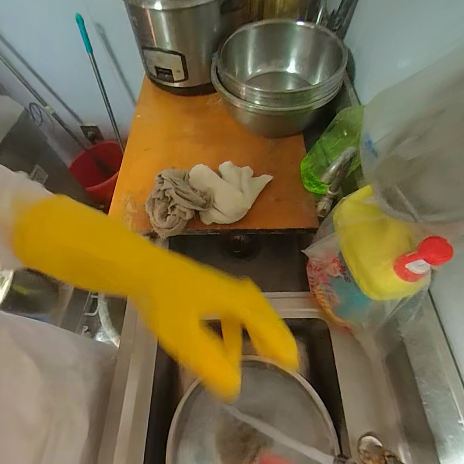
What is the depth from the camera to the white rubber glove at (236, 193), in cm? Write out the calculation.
Opposite edges: (188, 178), (273, 178)
Real span across the view ≈ 17.9 cm
Span in the image = 273 - 188 = 85 px
Focal length ≈ 280 px
Depth = focal length · real span / span in the image = 280 · 17.9 / 85 = 59.0 cm
